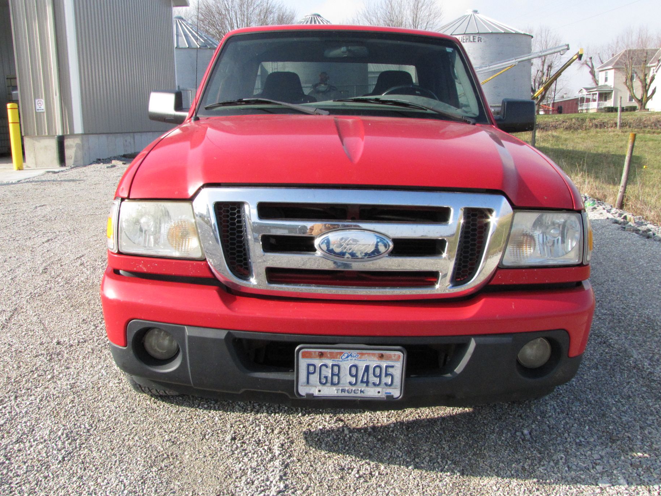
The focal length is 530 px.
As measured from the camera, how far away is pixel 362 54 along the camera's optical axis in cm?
320

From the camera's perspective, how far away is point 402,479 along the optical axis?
1.96m

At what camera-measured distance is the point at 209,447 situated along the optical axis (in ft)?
6.90

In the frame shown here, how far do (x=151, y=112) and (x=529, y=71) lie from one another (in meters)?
27.0

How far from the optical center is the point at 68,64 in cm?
1157

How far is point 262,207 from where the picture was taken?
1.79m

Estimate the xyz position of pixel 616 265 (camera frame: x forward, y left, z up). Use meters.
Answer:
(4.65, -2.50, -0.16)

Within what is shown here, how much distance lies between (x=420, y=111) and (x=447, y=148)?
32.3 inches

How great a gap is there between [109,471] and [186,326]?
2.23ft

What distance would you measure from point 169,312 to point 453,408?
1.35 m

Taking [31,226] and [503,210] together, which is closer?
[503,210]

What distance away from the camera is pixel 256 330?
176cm

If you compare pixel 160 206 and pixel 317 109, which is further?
pixel 317 109

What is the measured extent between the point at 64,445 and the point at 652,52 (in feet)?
272

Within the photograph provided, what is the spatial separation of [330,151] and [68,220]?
5.33 metres

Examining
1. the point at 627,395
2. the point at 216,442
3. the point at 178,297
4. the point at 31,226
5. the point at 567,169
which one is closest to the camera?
the point at 178,297

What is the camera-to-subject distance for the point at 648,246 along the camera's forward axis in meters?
5.26

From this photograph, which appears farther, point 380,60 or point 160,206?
point 380,60

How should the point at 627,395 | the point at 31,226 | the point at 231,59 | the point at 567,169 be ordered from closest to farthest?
the point at 627,395, the point at 231,59, the point at 31,226, the point at 567,169

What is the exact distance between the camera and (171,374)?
6.08ft

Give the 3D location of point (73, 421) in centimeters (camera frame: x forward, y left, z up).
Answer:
(225, 109, -73)

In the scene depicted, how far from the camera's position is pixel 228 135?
217cm

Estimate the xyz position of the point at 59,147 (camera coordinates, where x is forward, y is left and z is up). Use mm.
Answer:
(11853, 6033, 2229)
